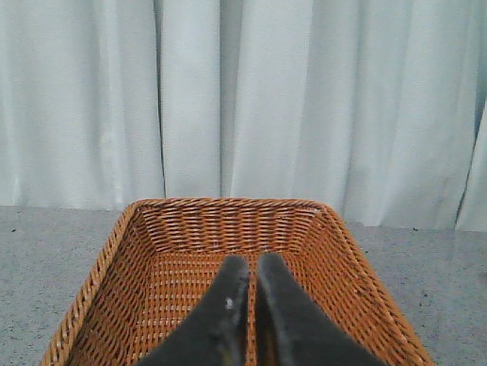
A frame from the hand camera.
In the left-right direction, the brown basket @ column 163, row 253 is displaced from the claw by 9.6cm left.
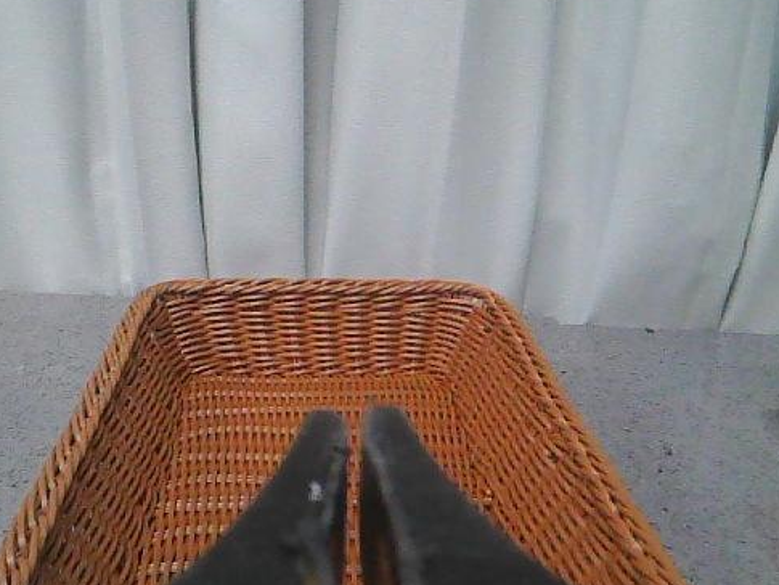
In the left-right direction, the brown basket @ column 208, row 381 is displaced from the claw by 8.8cm left.
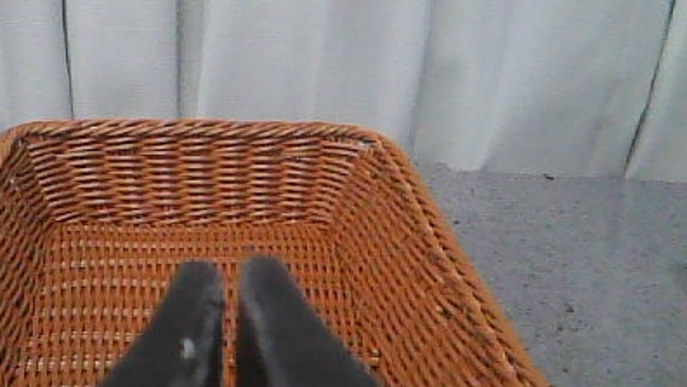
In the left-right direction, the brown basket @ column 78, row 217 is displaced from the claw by 8.6cm left.
